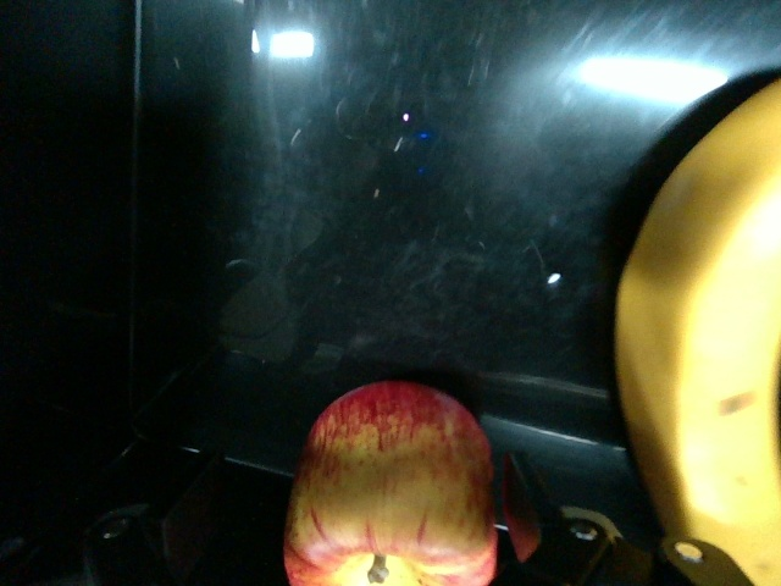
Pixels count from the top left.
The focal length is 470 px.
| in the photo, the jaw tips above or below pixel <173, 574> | above |
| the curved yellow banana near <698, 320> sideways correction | 8.8cm to the right |
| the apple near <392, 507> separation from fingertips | 4.0cm |
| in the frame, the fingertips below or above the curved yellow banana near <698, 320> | below |
